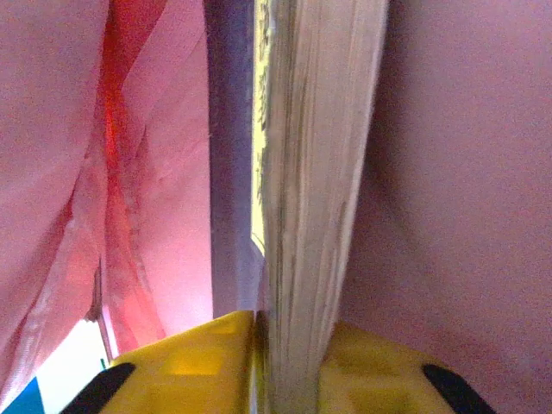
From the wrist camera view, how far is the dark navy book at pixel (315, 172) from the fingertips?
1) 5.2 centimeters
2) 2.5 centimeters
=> 1
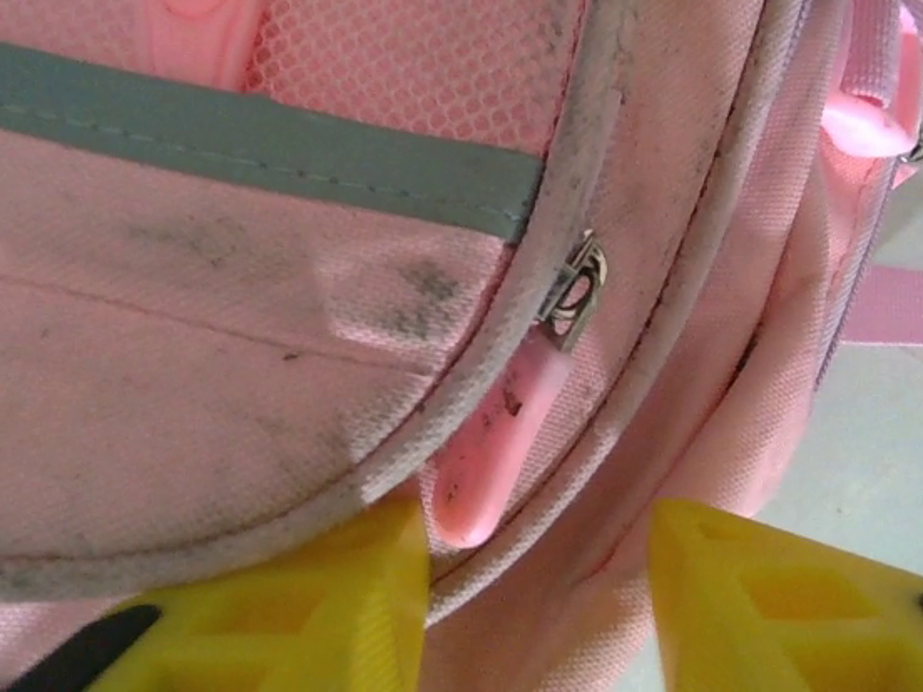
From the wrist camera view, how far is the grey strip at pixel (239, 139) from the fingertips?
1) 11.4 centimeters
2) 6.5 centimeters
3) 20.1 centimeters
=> 2
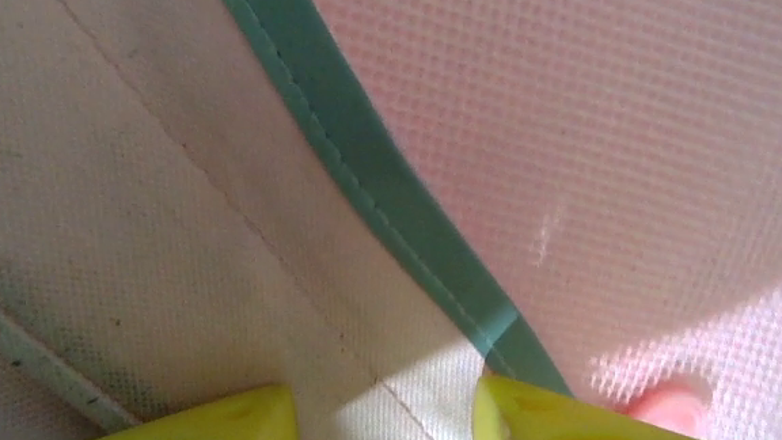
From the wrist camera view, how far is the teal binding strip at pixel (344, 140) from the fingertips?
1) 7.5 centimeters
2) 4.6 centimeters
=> 2
